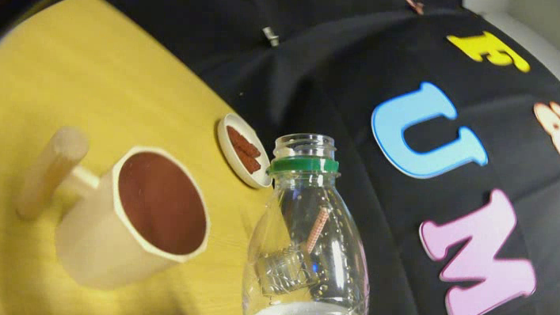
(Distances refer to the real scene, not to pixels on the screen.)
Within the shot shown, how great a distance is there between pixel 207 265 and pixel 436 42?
119.1 cm

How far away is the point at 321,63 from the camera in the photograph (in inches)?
38.03

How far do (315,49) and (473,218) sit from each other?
908mm

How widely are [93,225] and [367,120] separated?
0.762 metres

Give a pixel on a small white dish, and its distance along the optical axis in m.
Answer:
(244, 150), 0.629 m

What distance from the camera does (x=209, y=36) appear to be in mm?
910

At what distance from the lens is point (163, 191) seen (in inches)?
6.59

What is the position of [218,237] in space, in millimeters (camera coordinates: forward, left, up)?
(353, 92, -128)

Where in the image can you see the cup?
[133,220]

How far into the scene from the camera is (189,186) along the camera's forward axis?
0.550ft

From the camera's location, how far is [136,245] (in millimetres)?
111

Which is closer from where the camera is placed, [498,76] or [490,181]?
[490,181]

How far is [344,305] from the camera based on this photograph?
0.083 metres

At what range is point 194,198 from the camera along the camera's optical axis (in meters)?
0.165

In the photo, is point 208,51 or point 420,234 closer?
point 420,234

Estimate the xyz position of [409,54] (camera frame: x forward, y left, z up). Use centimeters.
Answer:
(85.5, -47.1, 50.0)

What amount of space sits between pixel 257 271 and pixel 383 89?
33.45 inches

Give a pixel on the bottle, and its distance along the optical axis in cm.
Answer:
[305, 287], 8.6 cm

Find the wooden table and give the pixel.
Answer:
(58, 81)

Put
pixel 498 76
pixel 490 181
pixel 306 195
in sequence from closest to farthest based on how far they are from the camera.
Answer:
pixel 306 195 < pixel 490 181 < pixel 498 76

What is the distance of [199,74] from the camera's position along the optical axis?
1.047 m
